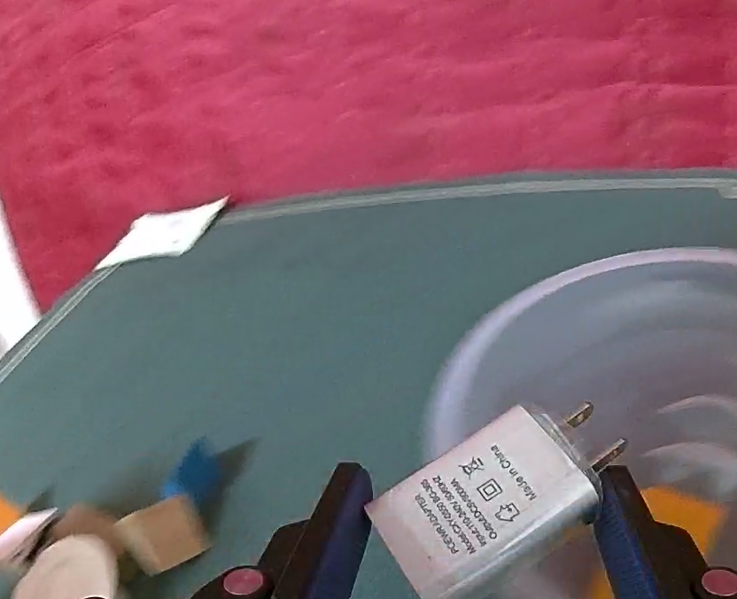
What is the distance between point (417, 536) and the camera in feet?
0.340

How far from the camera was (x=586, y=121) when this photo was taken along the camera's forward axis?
0.461m

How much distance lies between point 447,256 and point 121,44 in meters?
0.514

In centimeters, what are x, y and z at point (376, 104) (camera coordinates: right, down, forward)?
(0.3, -19.5, 52.4)

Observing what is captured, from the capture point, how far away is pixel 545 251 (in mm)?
362

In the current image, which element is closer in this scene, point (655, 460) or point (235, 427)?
point (655, 460)

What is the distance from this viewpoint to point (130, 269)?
56.0cm

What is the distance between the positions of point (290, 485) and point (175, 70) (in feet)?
1.724

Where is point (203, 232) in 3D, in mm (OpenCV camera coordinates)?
(-185, -74, 583)

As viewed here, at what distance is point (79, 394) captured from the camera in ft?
1.204

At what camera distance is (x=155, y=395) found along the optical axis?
1.110 ft

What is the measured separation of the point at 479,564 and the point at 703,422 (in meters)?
0.155

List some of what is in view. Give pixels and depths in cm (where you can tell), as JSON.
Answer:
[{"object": "orange block", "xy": [682, 518]}, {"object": "white power adapter", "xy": [492, 514], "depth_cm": 10.2}]

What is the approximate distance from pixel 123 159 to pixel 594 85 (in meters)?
0.575

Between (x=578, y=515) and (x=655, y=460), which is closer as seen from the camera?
(x=578, y=515)

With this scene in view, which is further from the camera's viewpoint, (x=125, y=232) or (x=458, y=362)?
(x=125, y=232)

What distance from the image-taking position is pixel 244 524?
0.228 m

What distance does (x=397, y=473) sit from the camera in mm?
231
